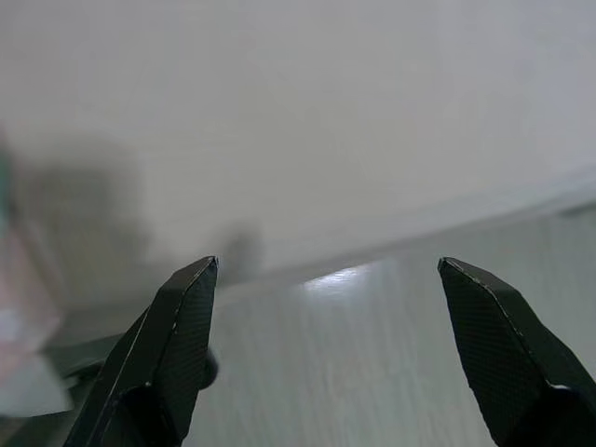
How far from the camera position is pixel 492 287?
0.288 ft

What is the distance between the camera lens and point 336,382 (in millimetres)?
757

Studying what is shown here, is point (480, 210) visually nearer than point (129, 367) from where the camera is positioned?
No

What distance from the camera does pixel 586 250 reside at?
0.836 metres

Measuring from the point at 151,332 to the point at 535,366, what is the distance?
0.235 ft

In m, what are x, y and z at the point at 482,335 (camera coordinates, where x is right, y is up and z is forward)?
(0.041, -0.026, 0.083)

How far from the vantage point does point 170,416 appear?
6.9 cm

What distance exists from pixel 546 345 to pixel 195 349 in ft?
0.236

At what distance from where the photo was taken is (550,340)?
0.072 meters

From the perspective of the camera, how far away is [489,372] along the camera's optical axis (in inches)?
3.17

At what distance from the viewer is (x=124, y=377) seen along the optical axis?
6.5 centimetres

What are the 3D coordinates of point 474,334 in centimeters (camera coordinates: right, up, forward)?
(4.1, -2.7, 8.7)

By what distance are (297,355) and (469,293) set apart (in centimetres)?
71.9

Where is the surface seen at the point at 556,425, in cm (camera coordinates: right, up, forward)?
(4.5, -3.6, 6.6)

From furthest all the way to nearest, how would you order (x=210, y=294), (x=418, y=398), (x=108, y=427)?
1. (x=418, y=398)
2. (x=210, y=294)
3. (x=108, y=427)

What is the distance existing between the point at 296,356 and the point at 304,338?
0.040m

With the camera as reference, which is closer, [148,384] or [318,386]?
[148,384]

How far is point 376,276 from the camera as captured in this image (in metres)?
0.731

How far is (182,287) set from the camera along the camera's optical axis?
85 millimetres

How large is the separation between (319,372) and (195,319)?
2.408 ft

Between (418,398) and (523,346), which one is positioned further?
(418,398)

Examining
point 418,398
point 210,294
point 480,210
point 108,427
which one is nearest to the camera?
point 108,427
